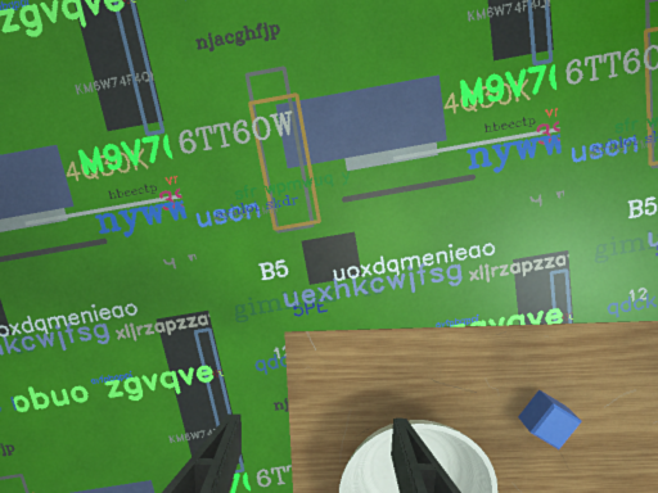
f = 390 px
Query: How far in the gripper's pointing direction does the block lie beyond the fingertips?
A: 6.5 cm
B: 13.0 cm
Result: A
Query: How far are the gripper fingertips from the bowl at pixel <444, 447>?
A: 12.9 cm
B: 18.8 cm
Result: A
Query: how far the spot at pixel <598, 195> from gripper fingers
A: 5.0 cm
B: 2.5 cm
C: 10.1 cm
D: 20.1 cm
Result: D
